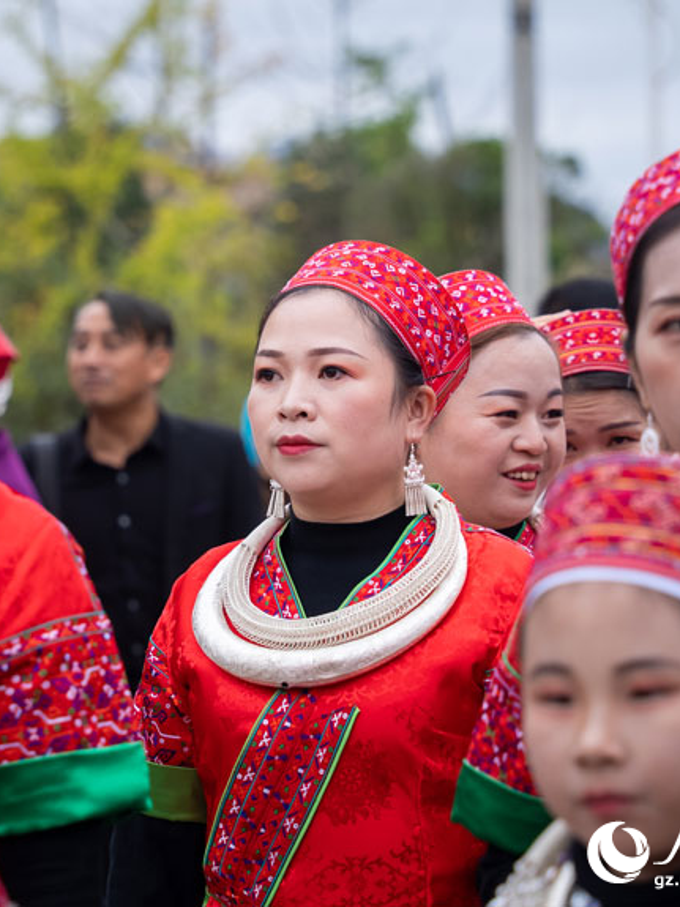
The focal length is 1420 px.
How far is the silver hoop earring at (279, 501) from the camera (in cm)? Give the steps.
Opposite edges: (277, 481), (272, 518)
Real span ≈ 7.6 cm
Span in the image = √((277 − 272)² + (518 − 481)²) = 37 px
Depth = focal length × real span / span in the image = 1420 × 7.6 / 37 = 291.7 cm
